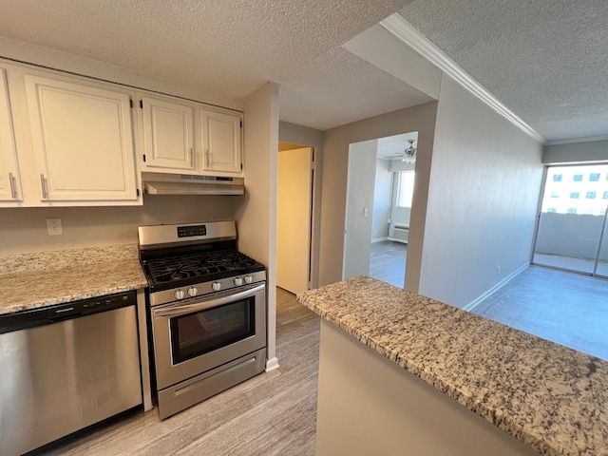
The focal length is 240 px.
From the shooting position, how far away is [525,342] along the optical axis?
758 millimetres

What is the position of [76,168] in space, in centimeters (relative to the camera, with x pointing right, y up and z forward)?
(-153, 40, 165)

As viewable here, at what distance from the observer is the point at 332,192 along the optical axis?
133 inches

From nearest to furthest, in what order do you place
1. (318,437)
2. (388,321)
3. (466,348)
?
(466,348)
(388,321)
(318,437)

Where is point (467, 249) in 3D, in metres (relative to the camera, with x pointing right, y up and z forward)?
(2.08, -0.27, 3.11)

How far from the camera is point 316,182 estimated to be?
3.47 m

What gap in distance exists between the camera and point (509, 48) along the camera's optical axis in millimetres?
1938

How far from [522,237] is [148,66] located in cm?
659

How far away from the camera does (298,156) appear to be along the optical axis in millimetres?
3541

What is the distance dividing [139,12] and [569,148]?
7.32 m

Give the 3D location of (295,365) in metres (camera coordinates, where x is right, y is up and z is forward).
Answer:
(-0.07, -1.27, 2.27)

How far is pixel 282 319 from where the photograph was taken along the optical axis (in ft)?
10.0

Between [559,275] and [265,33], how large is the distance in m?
6.97

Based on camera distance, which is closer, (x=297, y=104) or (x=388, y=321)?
(x=388, y=321)

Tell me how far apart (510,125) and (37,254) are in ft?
18.3

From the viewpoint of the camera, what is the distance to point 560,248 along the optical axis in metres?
5.64

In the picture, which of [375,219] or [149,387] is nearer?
[149,387]

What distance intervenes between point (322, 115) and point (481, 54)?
4.79ft

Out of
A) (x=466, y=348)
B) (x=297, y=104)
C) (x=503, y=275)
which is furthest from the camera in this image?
(x=503, y=275)

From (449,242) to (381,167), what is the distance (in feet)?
17.9

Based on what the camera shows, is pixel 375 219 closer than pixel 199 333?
No

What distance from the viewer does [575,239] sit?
5426mm

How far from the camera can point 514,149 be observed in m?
3.88
